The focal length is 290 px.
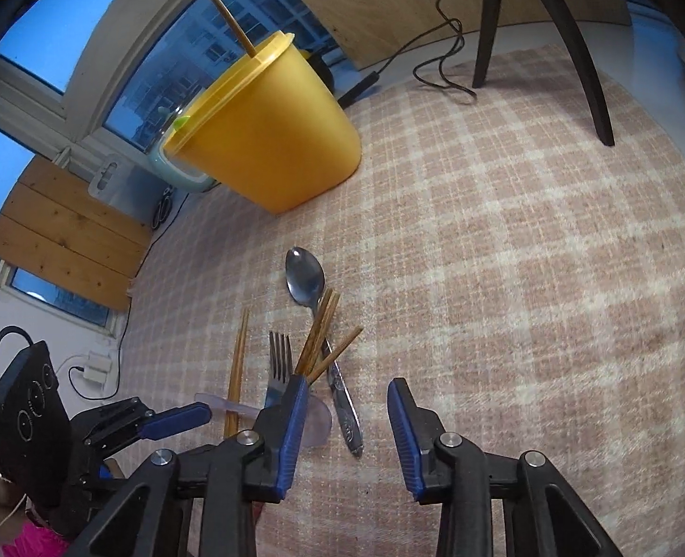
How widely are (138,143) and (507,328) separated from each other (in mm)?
913

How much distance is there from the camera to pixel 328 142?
230 mm

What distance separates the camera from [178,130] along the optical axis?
0.600 ft

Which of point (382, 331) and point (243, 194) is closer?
point (382, 331)

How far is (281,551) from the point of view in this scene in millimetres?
143

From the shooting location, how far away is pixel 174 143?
192mm

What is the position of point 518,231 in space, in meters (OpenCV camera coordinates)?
(0.110, -0.032, 0.157)

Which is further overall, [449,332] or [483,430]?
[449,332]

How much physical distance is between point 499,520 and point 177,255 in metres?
0.54

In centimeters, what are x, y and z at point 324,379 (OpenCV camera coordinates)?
(-1.2, 6.9, 19.1)

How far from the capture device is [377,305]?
0.19 m

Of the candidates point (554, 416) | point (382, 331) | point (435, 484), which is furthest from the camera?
point (382, 331)

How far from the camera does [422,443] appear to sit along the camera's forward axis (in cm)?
7.1

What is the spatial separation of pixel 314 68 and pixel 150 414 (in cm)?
44.2

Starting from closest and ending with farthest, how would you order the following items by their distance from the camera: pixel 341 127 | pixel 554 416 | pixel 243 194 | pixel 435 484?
pixel 435 484
pixel 554 416
pixel 341 127
pixel 243 194

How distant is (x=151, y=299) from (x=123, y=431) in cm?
37.2

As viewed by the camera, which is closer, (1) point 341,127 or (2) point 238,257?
(1) point 341,127

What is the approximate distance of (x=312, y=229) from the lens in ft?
0.86

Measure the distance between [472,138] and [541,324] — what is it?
0.529 feet

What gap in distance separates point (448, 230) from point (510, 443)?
0.450ft

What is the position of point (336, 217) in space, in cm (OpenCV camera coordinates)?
(-0.5, -5.4, 25.2)

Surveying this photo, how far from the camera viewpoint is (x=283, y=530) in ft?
0.50

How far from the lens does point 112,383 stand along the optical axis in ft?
1.43
